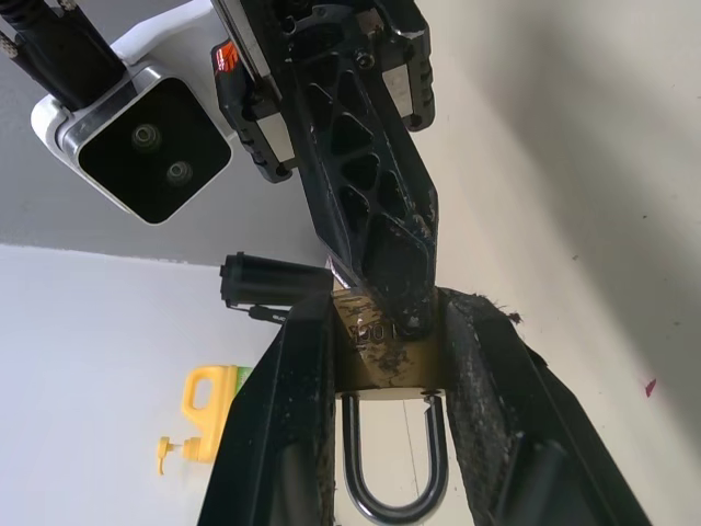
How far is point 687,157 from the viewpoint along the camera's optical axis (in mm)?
143

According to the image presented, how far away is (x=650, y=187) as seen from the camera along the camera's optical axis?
15.5 centimetres

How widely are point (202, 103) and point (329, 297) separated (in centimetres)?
10.1

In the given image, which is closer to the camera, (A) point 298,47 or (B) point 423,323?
(B) point 423,323

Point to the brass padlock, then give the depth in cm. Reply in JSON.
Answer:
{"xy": [379, 352], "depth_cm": 8.5}

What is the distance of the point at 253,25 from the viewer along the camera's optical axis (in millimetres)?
103

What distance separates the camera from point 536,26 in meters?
0.230

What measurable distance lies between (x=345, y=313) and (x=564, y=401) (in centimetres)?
4.2

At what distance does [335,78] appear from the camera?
4.00 inches

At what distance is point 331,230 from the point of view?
0.095 meters

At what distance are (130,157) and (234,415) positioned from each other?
117mm

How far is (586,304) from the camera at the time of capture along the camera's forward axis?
18.0cm

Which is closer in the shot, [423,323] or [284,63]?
[423,323]

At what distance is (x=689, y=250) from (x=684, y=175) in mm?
26

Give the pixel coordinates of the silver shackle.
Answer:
[392,465]

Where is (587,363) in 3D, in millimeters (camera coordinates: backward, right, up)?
(-176, 98, -41)

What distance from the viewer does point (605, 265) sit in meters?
0.172

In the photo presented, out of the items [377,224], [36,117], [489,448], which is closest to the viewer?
[489,448]

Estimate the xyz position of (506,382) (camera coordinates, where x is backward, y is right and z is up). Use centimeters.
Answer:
(-6.4, 2.3, -1.8)
